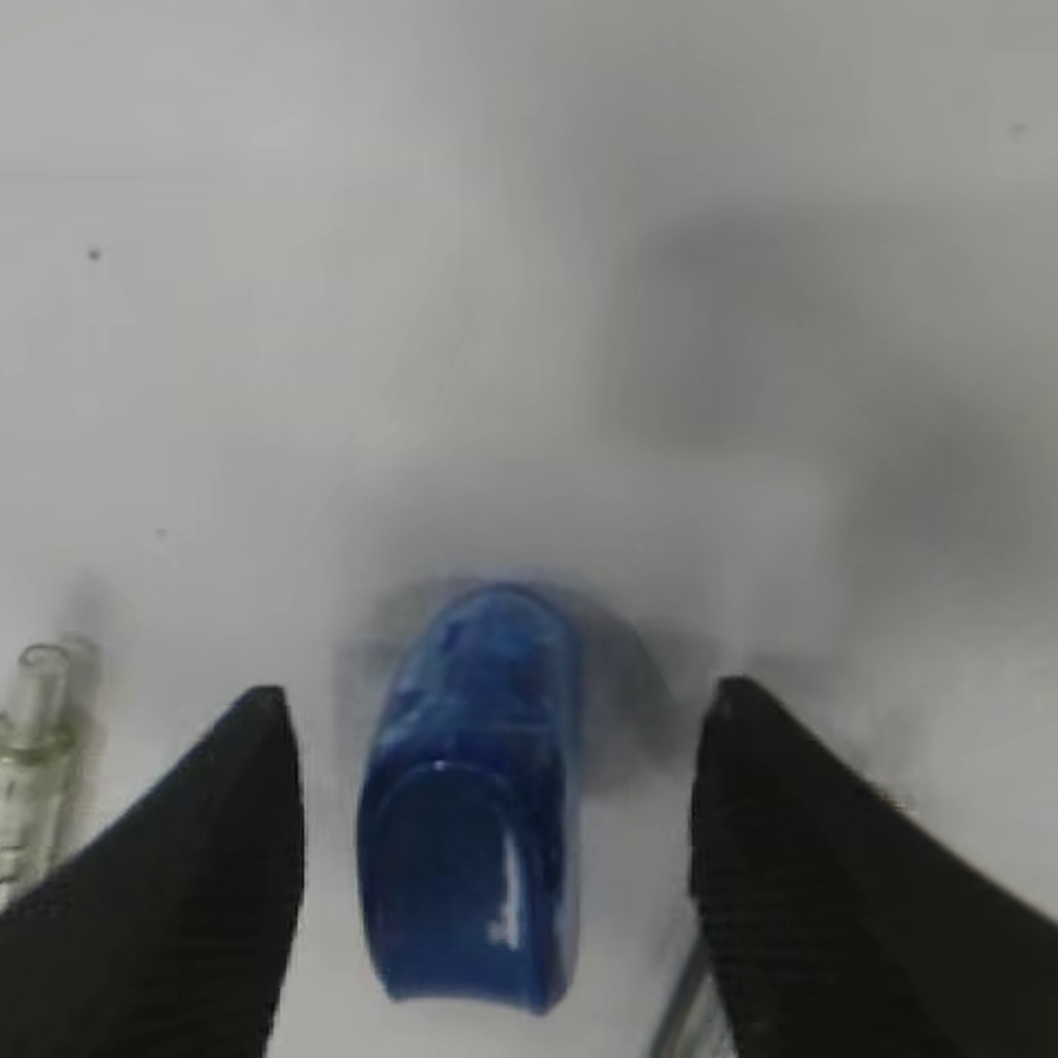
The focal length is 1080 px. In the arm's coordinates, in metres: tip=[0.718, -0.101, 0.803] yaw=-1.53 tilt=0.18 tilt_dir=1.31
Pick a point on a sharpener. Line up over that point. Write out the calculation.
Sharpener: pixel (470, 794)
Spot straight below the gripper: (491, 714)
Error right in the picture ~ 0.002 m
Error up in the picture ~ 0.008 m (as if seen from straight overhead; perspective puts the point's pixel below the landing spot)
Picture right, in the arm's axes = (cos(yaw), sin(yaw)) = (cos(-1.53), sin(-1.53)) = (0.041, -0.999)
Picture up, in the arm's axes = (-sin(yaw), cos(yaw)) = (0.999, 0.041)
Move = error right * picture right + error up * picture up = 0.002 * (0.041, -0.999) + 0.008 * (0.999, 0.041) = (0.008, -0.002) m
New position = tip + move = (0.718, -0.101) + (0.008, -0.002) = (0.726, -0.103) m
Distance to move = sqrt(0.008**2 + (-0.002)**2) = 0.008 m
Lined up before moving (within 0.02 m)? 0.008 < 0.02, so yes
